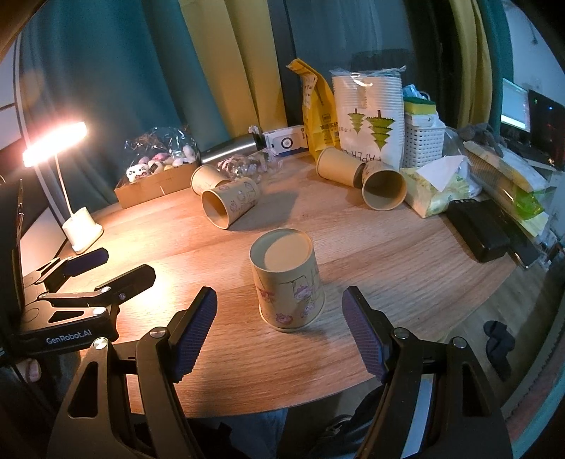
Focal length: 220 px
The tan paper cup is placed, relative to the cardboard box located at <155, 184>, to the right in this shot.
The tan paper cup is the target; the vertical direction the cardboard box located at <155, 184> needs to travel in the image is down.
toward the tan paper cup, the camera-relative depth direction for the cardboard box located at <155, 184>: closer
